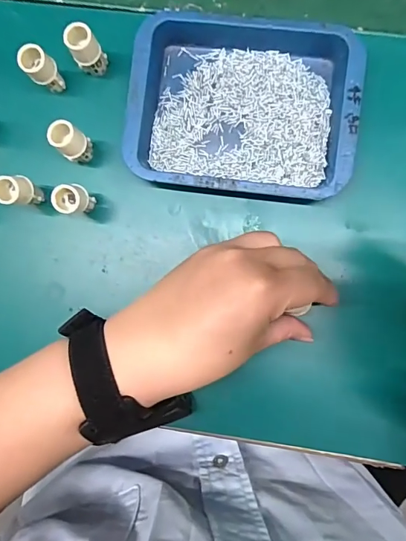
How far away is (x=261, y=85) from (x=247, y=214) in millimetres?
92

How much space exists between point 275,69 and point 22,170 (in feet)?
0.691

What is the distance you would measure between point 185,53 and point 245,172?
101mm

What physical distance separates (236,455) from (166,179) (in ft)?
0.702

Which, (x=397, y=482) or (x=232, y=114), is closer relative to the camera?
(x=232, y=114)

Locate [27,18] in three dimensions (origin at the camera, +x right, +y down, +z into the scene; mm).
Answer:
(-133, -192, 317)

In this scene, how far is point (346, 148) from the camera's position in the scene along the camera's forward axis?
0.918 feet

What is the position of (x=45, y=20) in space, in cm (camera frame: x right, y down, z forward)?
(-11.9, -19.0, 31.5)

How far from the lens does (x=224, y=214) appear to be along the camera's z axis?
308mm

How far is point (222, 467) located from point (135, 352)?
0.136 metres

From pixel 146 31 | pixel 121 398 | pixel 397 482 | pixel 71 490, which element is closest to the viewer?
pixel 121 398

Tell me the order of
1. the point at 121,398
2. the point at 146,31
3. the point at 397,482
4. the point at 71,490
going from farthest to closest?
the point at 397,482 → the point at 71,490 → the point at 146,31 → the point at 121,398

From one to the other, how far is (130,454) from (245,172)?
24.7 centimetres

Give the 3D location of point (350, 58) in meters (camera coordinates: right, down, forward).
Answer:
(0.100, -0.143, 0.281)

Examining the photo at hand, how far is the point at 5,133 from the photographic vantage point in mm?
324

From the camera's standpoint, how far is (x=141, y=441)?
36.1 cm

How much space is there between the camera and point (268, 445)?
0.347 meters

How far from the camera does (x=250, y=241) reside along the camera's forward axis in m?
0.260

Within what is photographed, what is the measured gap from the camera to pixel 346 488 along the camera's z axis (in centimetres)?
30.7

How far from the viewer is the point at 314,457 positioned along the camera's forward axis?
1.111 feet

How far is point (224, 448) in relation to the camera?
330 mm

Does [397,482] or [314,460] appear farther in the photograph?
[397,482]

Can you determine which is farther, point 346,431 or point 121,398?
point 346,431
